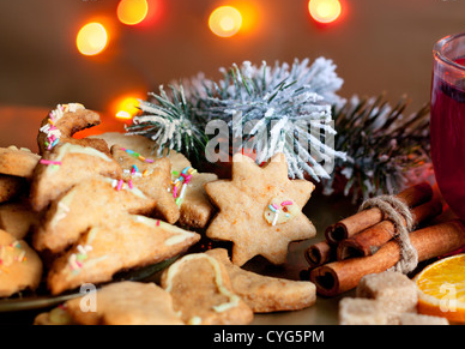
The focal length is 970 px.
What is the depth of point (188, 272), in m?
0.43
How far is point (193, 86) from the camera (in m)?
0.58
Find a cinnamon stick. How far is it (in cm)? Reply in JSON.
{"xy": [388, 257], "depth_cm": 46.3}
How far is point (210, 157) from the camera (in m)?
0.53
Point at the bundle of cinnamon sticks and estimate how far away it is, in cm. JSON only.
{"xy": [380, 242], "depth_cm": 46.3}
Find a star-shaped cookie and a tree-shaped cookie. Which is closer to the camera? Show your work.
Star-shaped cookie: at (260, 210), depth ≈ 47.3 cm
Tree-shaped cookie: at (113, 244), depth ≈ 42.6 cm
Depths: 42.6 < 47.3
Closer: tree-shaped cookie
